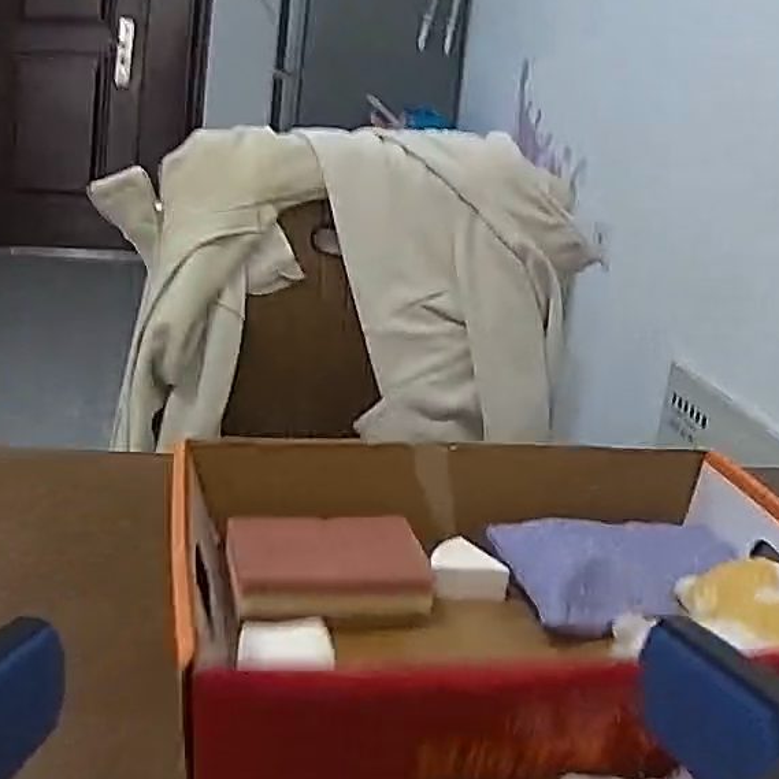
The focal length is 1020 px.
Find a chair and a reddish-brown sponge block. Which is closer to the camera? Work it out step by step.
Chair: at (300, 344), depth ≈ 121.1 cm
Reddish-brown sponge block: at (327, 570), depth ≈ 50.2 cm
Depths: 50.2 < 121.1
Closer to the camera: reddish-brown sponge block
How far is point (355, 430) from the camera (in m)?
1.235
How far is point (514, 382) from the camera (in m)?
1.209
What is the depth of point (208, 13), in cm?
447.7
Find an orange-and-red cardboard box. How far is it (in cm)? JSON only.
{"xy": [499, 734], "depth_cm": 37.4}
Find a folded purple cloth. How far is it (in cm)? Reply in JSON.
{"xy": [601, 570], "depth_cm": 52.3}
